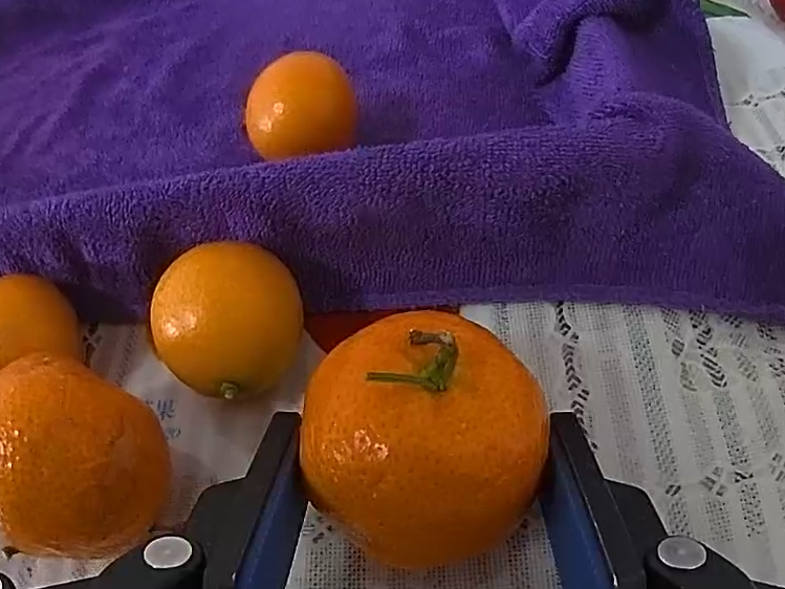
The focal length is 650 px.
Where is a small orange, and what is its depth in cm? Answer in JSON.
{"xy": [426, 426], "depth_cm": 9.7}
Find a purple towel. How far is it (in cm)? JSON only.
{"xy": [548, 147], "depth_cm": 12.6}
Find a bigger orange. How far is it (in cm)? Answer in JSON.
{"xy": [71, 468], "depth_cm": 9.7}
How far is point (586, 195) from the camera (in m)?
0.13
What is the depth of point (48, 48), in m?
0.28
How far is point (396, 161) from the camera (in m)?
0.13
